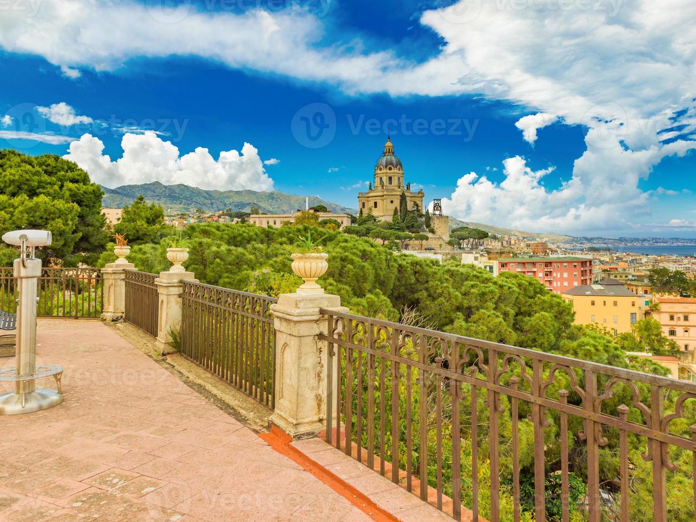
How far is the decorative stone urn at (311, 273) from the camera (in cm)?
355.1
